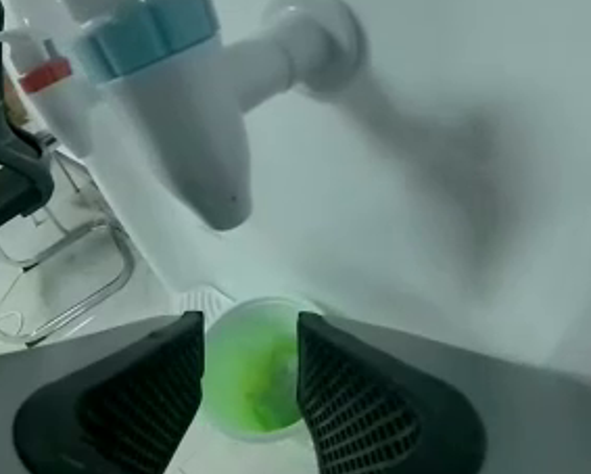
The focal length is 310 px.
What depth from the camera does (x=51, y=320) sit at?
0.934 m

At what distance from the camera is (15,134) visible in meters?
0.721

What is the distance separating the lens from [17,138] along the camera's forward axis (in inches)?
28.87

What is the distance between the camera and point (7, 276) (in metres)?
1.130

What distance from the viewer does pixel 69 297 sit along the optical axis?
1022 mm

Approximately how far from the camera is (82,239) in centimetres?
126.2

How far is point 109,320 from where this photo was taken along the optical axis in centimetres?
93.2

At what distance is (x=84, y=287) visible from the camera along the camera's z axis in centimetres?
105.1

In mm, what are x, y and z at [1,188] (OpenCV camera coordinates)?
(-876, -98, 693)

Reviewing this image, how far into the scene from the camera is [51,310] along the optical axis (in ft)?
3.246
